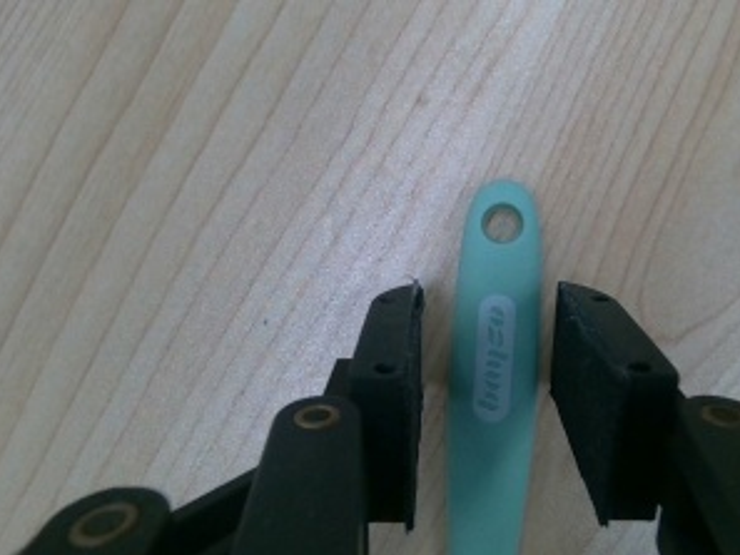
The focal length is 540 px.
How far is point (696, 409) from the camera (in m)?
0.07
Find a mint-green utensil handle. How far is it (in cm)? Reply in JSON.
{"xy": [497, 287], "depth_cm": 10.6}
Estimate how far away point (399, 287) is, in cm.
11.1
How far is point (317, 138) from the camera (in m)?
0.12
